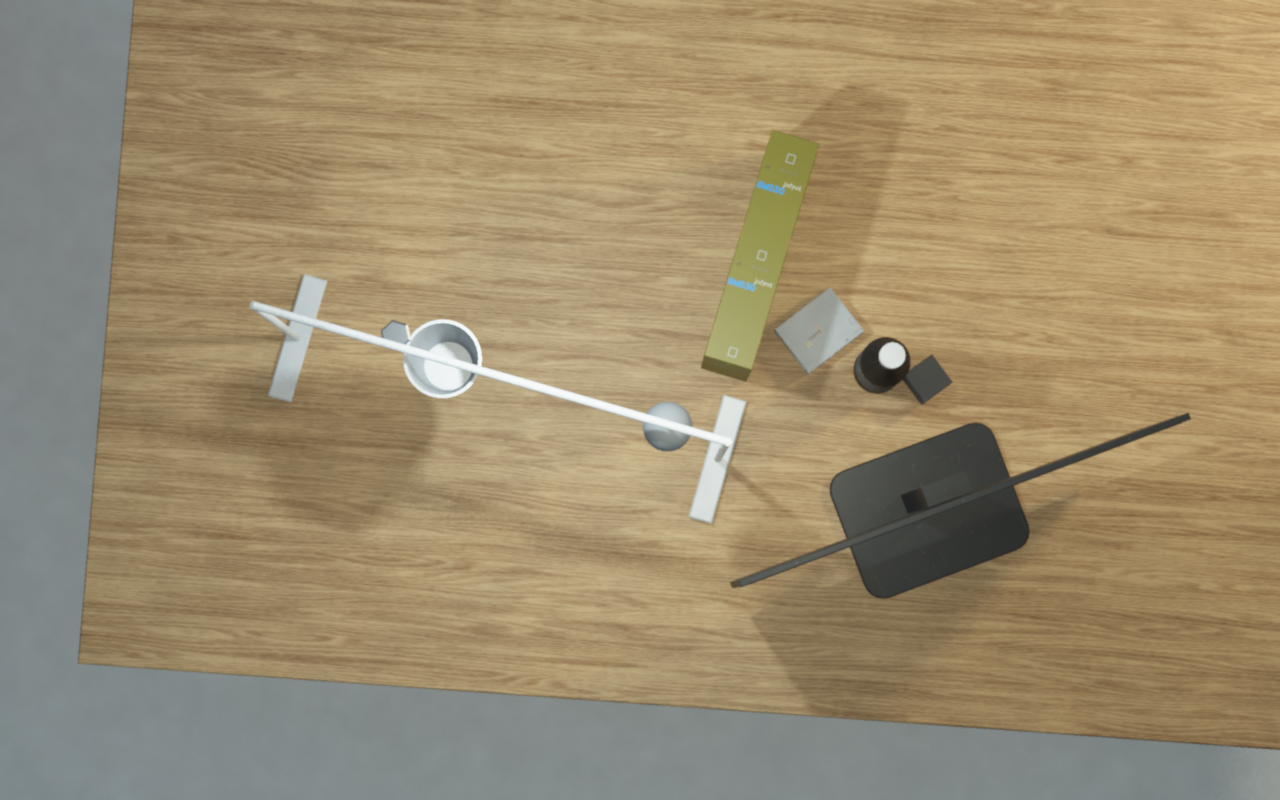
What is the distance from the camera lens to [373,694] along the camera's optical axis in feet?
14.505

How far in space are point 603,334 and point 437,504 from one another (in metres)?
0.300

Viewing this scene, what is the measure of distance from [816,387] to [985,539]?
28.5cm

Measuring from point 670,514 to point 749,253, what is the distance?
378 mm

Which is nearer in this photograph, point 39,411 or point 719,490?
point 719,490

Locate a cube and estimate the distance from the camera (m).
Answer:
(927, 379), 3.650 m

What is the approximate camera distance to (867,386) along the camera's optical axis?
3633mm

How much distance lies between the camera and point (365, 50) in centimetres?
372.3

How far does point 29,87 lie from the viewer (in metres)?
4.483

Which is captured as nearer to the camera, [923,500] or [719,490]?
[923,500]

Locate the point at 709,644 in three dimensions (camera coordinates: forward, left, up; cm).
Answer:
(367.2, -8.7, -30.7)

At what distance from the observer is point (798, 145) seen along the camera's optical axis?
138.29 inches

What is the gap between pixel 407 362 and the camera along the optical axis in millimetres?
3305

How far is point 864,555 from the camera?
144.47 inches

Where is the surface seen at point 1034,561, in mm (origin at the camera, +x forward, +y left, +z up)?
(3679, -496, -203)

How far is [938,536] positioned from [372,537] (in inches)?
28.00

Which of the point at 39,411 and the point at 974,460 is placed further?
the point at 39,411

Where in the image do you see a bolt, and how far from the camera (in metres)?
[396, 332], 3.297 metres

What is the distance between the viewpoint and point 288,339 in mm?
3686
